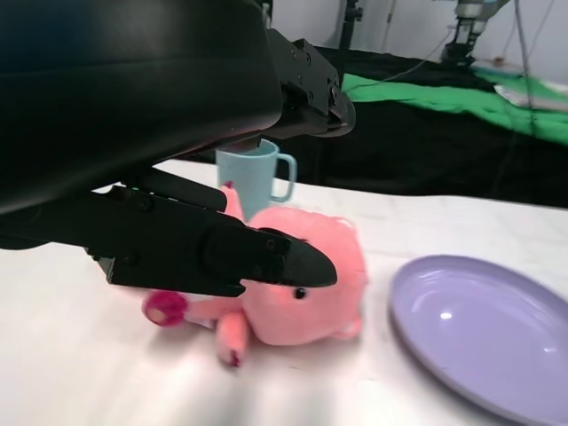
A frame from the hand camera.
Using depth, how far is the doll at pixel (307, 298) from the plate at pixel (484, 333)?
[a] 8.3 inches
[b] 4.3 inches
a
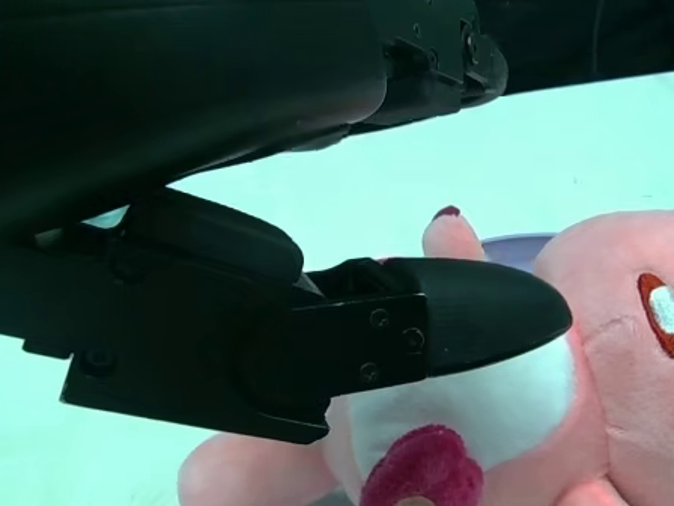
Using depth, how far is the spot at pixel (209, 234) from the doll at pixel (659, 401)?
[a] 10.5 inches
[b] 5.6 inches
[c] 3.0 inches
b
